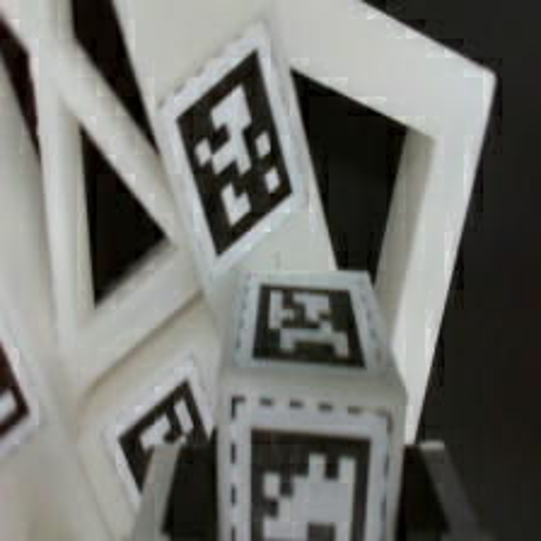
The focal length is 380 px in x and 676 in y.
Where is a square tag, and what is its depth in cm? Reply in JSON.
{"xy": [237, 167], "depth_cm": 8.7}
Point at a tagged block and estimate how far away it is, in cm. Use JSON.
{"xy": [312, 397], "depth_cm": 6.1}
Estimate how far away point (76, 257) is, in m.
0.098
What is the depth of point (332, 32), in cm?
15.0
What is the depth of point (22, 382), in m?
0.092
